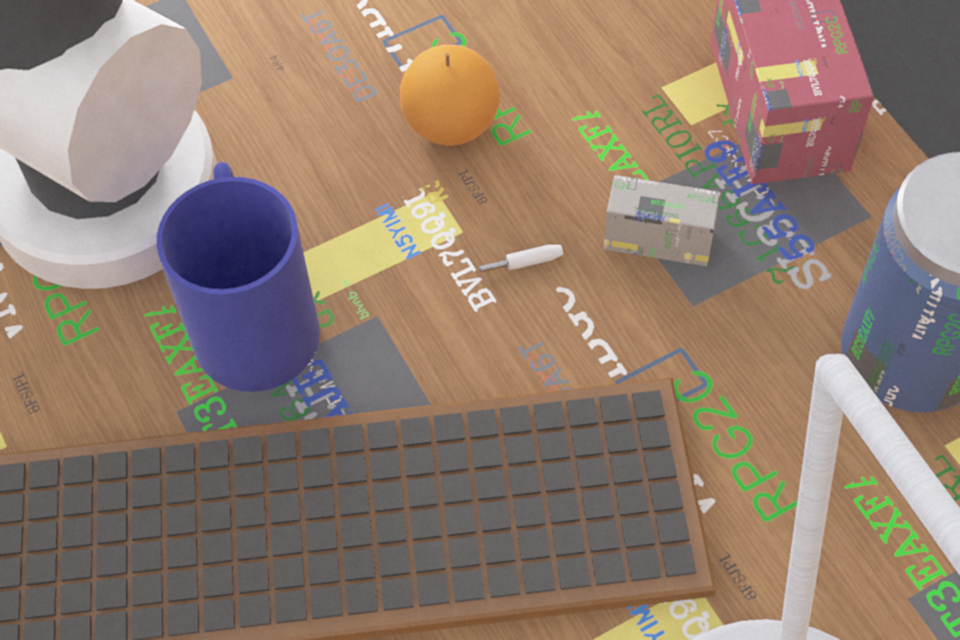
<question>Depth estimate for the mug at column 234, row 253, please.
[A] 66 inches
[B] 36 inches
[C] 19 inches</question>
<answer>B</answer>
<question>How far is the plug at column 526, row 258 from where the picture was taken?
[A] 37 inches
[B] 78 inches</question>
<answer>A</answer>
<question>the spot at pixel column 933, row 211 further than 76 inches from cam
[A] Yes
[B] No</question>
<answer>B</answer>
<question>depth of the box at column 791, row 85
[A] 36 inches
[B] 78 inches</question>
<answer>A</answer>
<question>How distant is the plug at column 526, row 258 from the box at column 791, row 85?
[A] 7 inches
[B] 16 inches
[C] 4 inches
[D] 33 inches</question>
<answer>A</answer>
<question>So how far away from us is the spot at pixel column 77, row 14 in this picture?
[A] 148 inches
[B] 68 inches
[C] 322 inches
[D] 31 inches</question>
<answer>D</answer>
